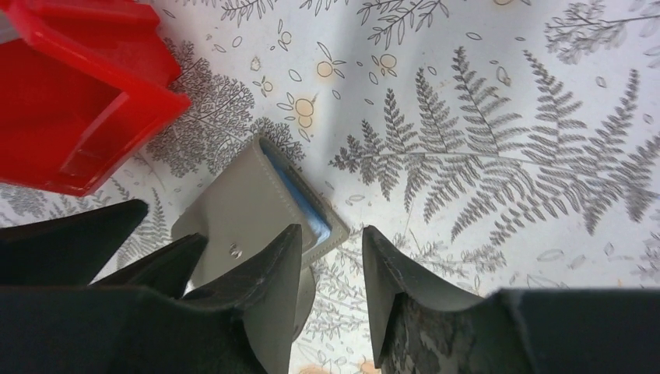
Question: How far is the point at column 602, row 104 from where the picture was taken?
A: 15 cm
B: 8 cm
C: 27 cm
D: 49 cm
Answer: A

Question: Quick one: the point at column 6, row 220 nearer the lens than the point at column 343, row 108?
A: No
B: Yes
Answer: A

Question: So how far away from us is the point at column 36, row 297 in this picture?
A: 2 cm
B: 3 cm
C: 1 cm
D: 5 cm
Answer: B

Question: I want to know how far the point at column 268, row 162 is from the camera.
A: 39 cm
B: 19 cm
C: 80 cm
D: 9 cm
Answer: B

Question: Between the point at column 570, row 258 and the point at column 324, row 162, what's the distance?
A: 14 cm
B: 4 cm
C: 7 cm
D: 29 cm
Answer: A

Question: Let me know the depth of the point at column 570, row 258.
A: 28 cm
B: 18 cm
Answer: B

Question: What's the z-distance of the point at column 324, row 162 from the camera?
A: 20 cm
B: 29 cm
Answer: A

